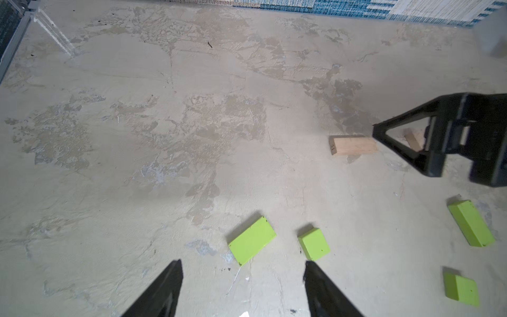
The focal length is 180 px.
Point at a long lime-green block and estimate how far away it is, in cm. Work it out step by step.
Pixel: (256, 237)
Edges: (234, 255), (270, 225)
Span in the image = sqrt((270 - 234)**2 + (255 - 225)**2) = 47 px
True span ~ 5.9 cm
Depth = focal length * true span / span in the image = 180 * 5.9 / 47 = 22.6 cm
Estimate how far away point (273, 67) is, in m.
0.352
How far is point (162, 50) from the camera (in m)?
0.336
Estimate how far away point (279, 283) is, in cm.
23.4
